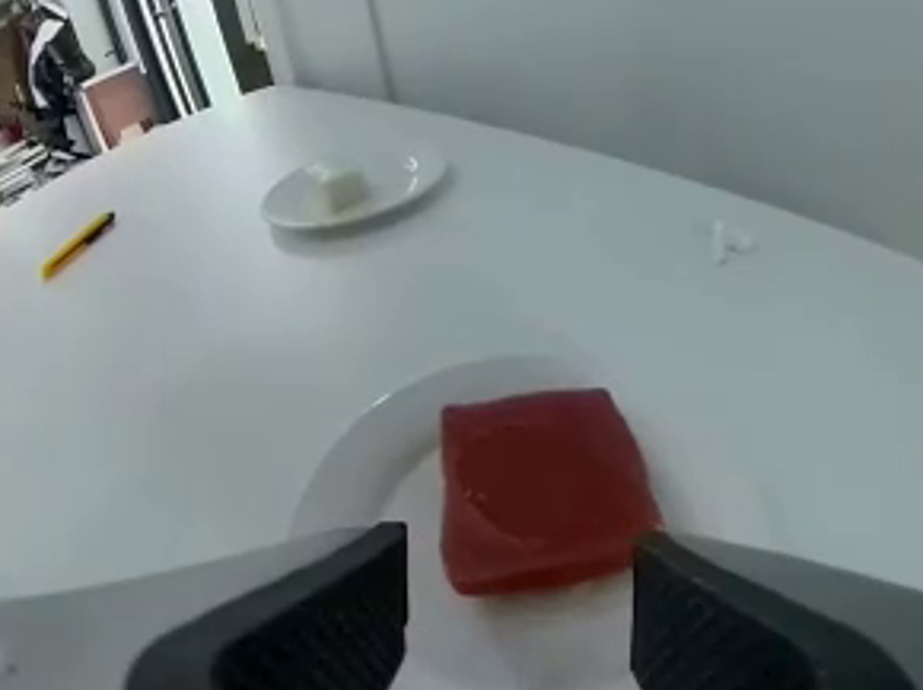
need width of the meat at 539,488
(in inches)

My estimate is 2.4 in.

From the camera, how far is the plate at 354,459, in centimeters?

It's about 17.1 cm away.

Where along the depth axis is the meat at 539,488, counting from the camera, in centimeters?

13.4 cm from the camera.

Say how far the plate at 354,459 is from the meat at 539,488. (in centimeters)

Close to 7.8 cm.

